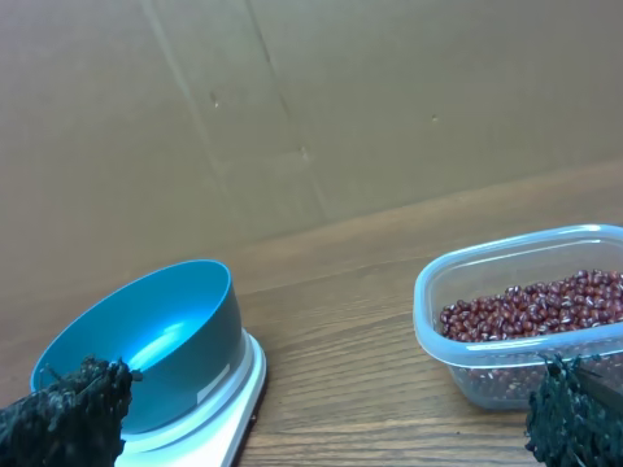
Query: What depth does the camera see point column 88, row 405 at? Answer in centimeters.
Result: Roughly 8.2 centimeters.
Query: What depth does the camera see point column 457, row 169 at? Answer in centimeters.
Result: Roughly 57.3 centimeters.
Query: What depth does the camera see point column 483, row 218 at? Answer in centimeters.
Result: Roughly 50.0 centimeters.
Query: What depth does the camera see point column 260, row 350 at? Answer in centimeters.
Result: Roughly 39.2 centimeters.
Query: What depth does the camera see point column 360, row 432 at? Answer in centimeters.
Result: Roughly 29.9 centimeters.
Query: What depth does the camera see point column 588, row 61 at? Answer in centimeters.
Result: Roughly 48.2 centimeters.
